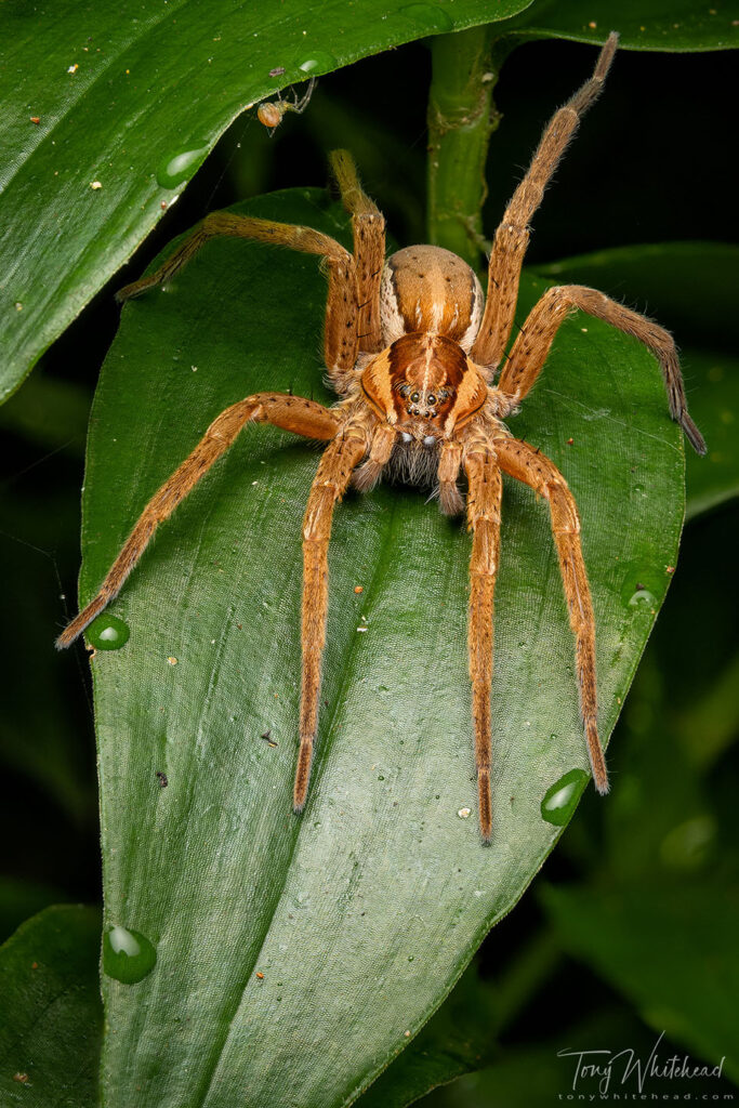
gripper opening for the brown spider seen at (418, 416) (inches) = 1.8
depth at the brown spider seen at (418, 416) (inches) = 4.0
